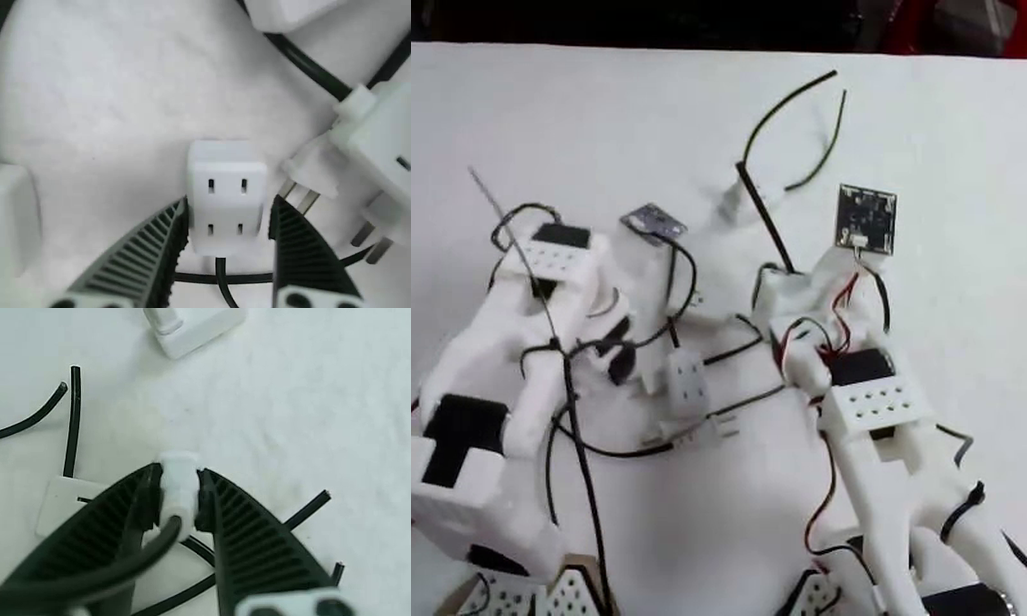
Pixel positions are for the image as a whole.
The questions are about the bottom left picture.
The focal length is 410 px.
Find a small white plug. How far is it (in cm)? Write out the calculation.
Location: (179, 488)
Edge pixels: (161, 496), (197, 496)
Span in the image = 197 - 161 = 36 px
Actual span ≈ 1.1 cm
Depth = focal length × actual span / span in the image = 410 × 1.1 / 36 = 12.5 cm
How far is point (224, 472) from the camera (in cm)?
19.3
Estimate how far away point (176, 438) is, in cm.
20.5
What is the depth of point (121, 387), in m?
0.224
